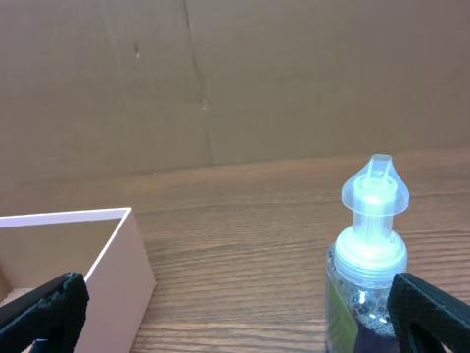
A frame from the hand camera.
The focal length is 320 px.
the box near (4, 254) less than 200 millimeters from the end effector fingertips Nope
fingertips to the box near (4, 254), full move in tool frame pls 267 millimeters left, 164 millimeters down and 220 millimeters forward
